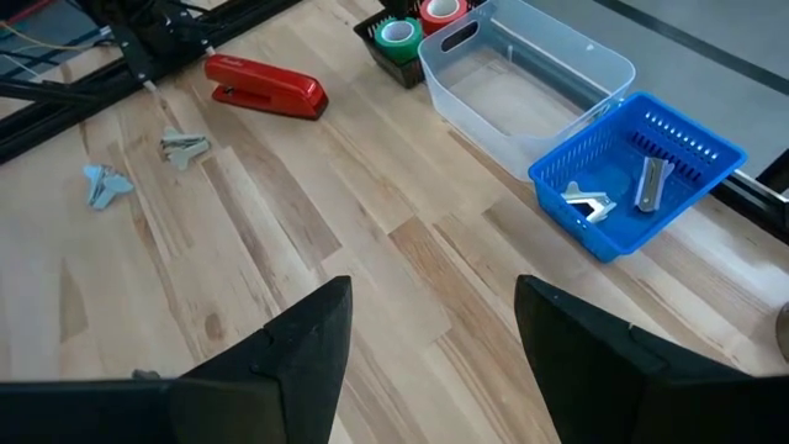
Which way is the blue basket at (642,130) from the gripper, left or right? right
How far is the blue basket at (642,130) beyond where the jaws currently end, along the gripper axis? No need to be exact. 32 cm
